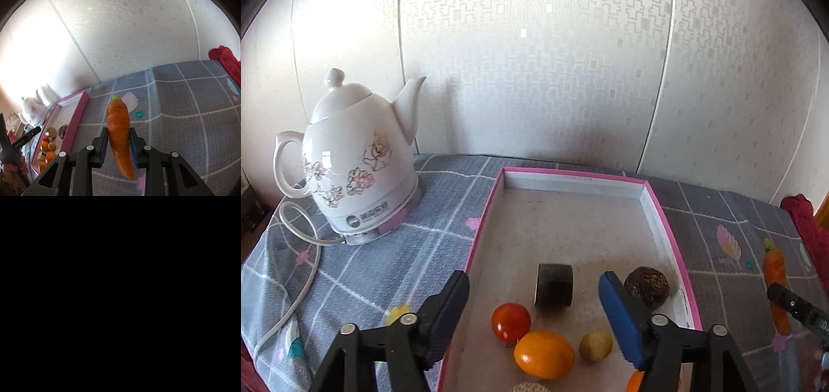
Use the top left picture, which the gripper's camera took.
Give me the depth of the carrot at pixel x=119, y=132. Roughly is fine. 0.10 meters
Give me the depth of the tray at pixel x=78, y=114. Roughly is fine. 0.24 meters
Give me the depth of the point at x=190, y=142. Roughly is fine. 0.10 meters
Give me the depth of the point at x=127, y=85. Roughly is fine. 0.26 meters
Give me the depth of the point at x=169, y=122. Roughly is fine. 0.13 meters
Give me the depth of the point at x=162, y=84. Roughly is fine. 0.20 meters
